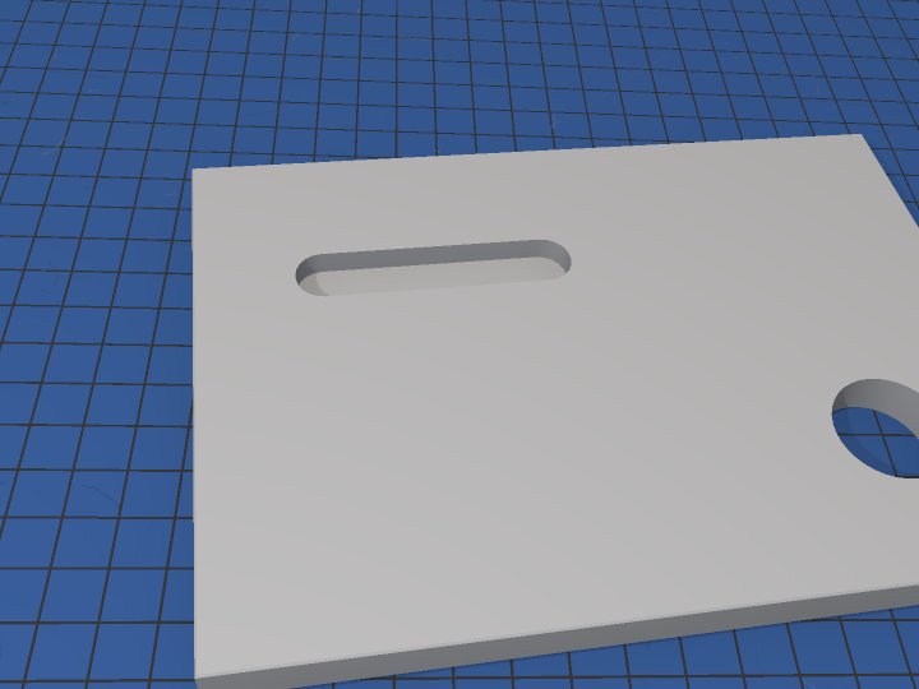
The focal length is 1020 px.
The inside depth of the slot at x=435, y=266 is 0.007 m.
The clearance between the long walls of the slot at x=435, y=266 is 0.016 m.
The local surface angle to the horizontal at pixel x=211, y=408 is 0°.
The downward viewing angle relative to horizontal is 51°.
